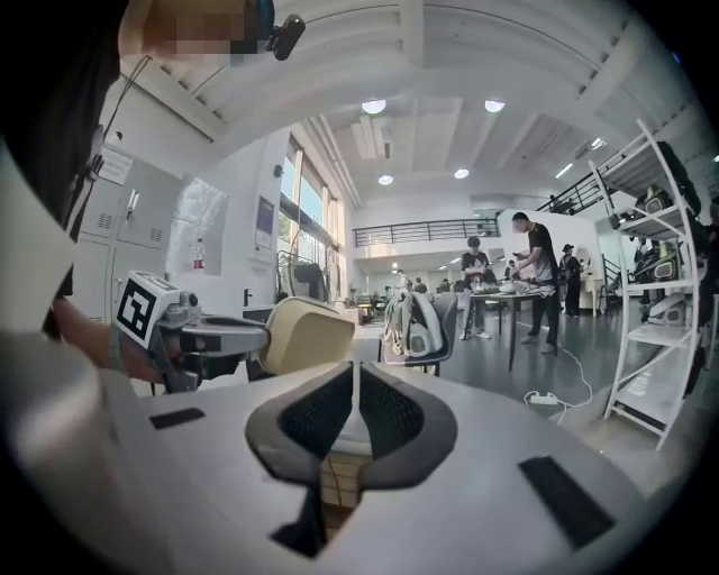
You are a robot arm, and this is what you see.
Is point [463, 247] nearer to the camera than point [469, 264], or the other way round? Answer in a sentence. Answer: Point [469, 264] is the nearer one.
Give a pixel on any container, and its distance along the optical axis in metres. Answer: [306, 334], 0.21m
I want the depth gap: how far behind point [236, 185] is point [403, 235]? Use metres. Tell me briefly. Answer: By about 4.16m.
